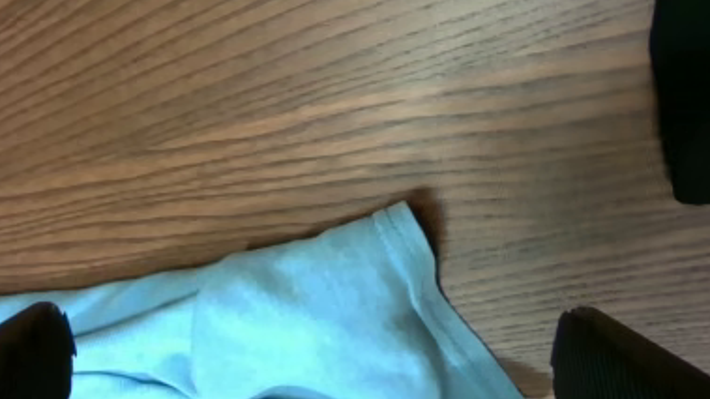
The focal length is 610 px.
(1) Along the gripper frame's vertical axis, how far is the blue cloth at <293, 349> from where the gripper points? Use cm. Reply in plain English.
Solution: The TCP, moving up or down in the gripper's frame to center on the blue cloth at <293, 349>, needs to go 12.5 cm down.
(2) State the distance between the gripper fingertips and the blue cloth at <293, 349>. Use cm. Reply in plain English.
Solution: Measured at the fingertips, my distance to the blue cloth at <293, 349> is 17.3 cm.
